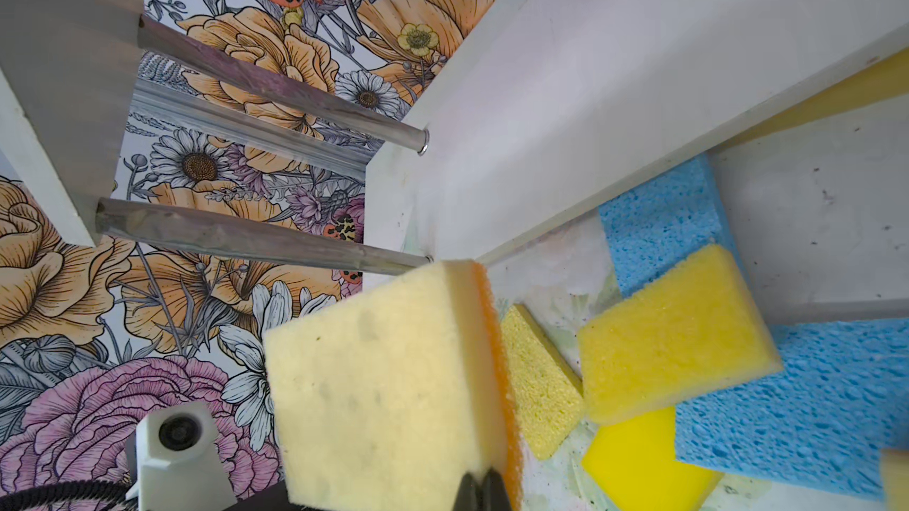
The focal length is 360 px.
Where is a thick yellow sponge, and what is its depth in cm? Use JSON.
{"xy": [680, 343], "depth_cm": 20.3}
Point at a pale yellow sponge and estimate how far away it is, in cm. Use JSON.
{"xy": [386, 371], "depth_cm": 11.1}
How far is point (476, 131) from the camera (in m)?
0.362
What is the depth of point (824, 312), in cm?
19.4
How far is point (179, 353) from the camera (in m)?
0.585
